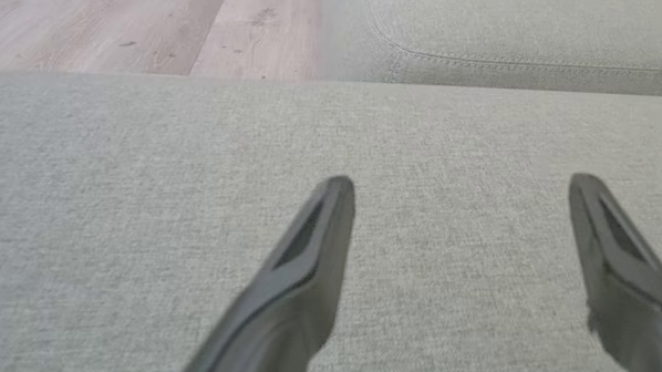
Question: Tell me the distance from the camera to the surface at (x=655, y=345).
Answer: 6.4 centimetres

Question: the depth at the surface at (x=290, y=41)?
Answer: 134.9 centimetres

Question: What's the depth of the surface at (x=657, y=101) in this frame?
Answer: 34.9 centimetres

Question: 15 centimetres: is the surface at (x=10, y=112) farther than that from the camera?
Answer: Yes

Question: Not the pixel distance, the real one: how far is the surface at (x=510, y=49) from the surface at (x=290, y=41)?
Answer: 92.6 centimetres

